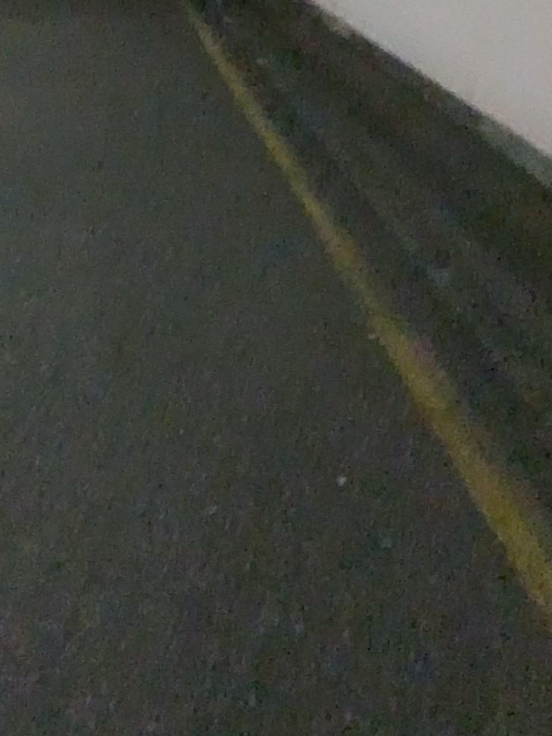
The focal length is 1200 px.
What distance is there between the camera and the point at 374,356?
11.8 ft

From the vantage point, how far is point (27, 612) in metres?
2.32

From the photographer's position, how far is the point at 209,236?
4.52m

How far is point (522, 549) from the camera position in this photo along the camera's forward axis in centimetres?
265

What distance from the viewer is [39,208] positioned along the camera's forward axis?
15.5 ft

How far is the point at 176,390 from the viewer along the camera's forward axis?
10.8 feet

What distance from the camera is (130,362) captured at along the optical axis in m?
3.45

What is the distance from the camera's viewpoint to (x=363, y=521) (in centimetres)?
273

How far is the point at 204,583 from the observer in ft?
8.05
